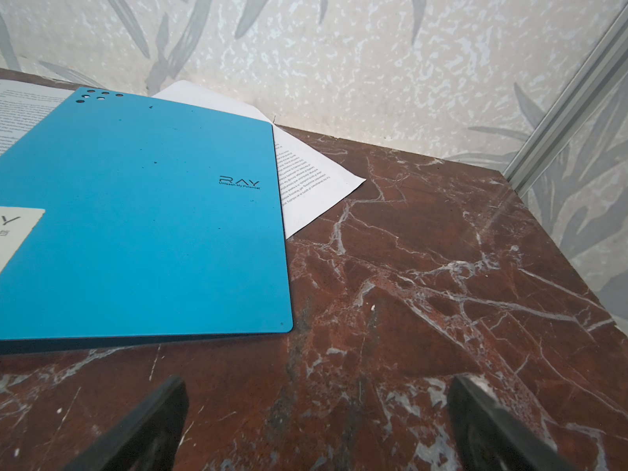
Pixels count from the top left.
I want to know how far point (303, 146) is from the camera. Use millimetres. Reply in plain English.
=> Roughly 371 mm from the viewpoint.
Depth-wise, which is further back, point (188, 70) or point (64, 312)? Reply in plain English.
=> It would be point (188, 70).
Estimate how far from the lens point (276, 99) is. Use millimetres. Reply in plain English.
=> Its depth is about 412 mm.
Let me know the depth of point (599, 45). Use millimetres. Reply in plain English.
=> It's roughly 340 mm from the lens.
Find the depth of point (549, 232). Use millimetres. Reply in plain English.
=> Point (549, 232) sits about 392 mm away.
Please report the distance between the lens and point (578, 69). Use millimetres. Reply in plain English.
=> 362 mm or so.
If I drew a straight line from point (303, 146) to point (578, 69), how long would it be? Use millimetres. Reply in plain English.
=> ~389 mm
